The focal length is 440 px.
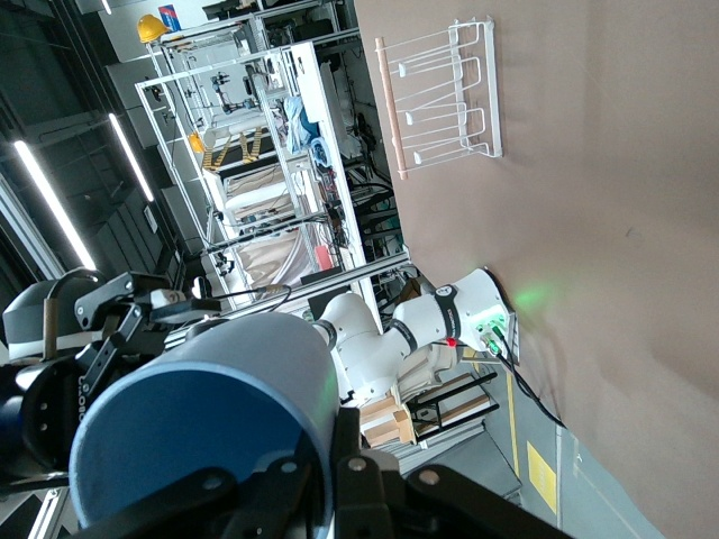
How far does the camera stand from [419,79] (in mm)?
1102

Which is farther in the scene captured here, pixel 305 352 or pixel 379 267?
pixel 379 267

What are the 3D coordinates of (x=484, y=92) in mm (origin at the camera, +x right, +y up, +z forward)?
(231, 337, 815)

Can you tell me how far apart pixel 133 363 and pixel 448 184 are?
0.97 metres

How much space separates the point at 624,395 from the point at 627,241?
27.9cm

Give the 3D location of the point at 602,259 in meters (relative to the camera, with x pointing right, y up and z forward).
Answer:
(0.364, 0.017, 0.655)

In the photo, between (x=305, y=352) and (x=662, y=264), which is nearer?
(x=305, y=352)

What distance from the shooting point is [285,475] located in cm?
11.3

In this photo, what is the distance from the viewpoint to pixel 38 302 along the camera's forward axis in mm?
351

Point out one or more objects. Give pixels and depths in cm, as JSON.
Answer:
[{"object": "cup", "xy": [215, 432], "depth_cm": 18.6}]

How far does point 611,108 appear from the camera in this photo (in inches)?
21.49

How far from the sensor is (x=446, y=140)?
3.318ft

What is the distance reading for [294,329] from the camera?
0.17 metres

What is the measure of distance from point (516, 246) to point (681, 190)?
0.42 meters

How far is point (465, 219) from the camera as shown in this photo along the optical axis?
1115 mm

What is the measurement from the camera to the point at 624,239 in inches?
23.52

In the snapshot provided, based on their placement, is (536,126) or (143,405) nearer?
(143,405)

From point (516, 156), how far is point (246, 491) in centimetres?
79.4
